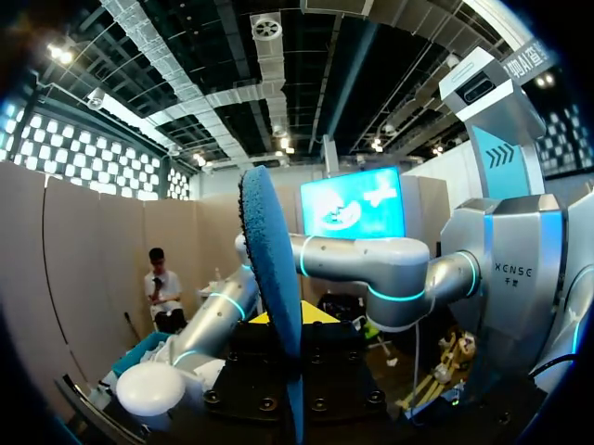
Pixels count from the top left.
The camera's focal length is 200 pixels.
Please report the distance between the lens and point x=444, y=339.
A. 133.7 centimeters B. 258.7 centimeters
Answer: A.
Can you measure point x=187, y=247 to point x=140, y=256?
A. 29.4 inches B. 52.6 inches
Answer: A.
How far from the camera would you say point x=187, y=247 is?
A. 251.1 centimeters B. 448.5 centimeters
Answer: A.
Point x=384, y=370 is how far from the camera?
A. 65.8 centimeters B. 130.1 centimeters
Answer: B.
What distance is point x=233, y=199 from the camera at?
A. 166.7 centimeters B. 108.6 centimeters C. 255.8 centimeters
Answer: C.
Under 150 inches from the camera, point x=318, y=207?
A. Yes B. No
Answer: A.
